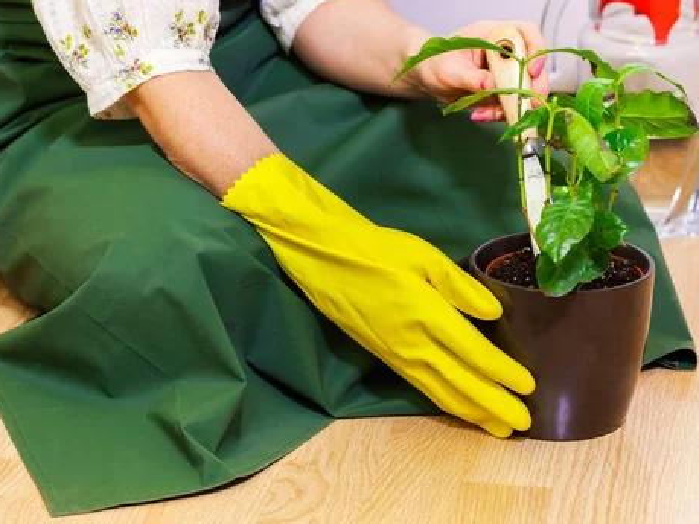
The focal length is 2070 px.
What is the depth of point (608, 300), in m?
1.44
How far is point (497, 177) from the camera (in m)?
1.67
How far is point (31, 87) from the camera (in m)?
1.73
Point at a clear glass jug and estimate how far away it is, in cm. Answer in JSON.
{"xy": [661, 41], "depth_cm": 184.6}
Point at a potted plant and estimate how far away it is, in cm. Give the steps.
Pixel: (574, 241)
Endpoints: (574, 49), (574, 439)
Span in pixels = 439 − 49 = 390 px
True span ≈ 27.3 cm
Distance from the camera = focal length × true span / span in pixels = 2070 × 27.3 / 390 = 144.9 cm
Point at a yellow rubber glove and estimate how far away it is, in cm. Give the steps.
Pixel: (387, 294)
Endpoints: (247, 172), (527, 416)
Span in pixels = √((527 − 247)² + (416 − 172)²) = 371 px
True span ≈ 27.1 cm
Distance from the camera = focal length × true span / span in pixels = 2070 × 27.1 / 371 = 151.2 cm
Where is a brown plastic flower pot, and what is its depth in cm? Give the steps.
Pixel: (571, 345)
Endpoints: (513, 235), (617, 428)
Span in pixels = √((617 − 513)² + (428 − 235)²) = 219 px
True span ≈ 15.6 cm
Distance from the camera = focal length × true span / span in pixels = 2070 × 15.6 / 219 = 147.5 cm
